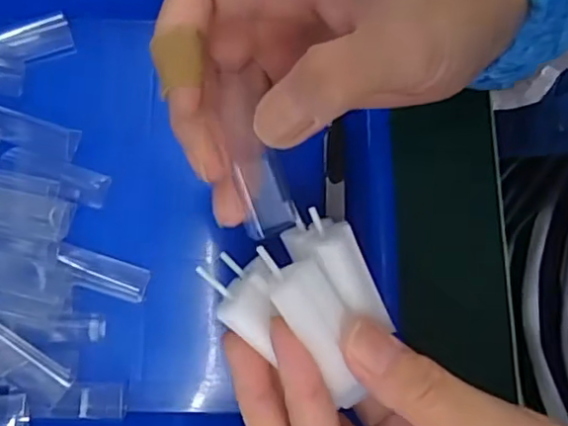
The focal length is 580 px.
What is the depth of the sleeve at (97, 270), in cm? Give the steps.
Endpoints: (57, 258), (146, 289)
Physical span ~ 4.9 cm
Span in the image = sqrt((146 - 57)**2 + (289 - 258)**2) = 94 px
Distance = focal length * physical span / span in the image = 580 * 4.9 / 94 = 30.2 cm
